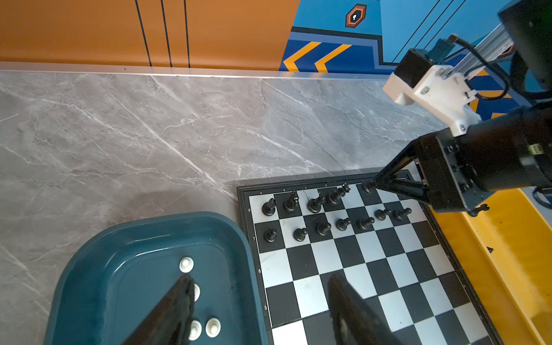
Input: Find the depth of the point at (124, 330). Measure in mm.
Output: 213
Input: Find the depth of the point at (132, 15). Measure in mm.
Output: 326
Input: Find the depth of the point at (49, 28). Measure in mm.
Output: 307
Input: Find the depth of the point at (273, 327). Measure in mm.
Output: 239
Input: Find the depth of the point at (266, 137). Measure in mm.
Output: 377
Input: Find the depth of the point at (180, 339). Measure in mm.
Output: 80
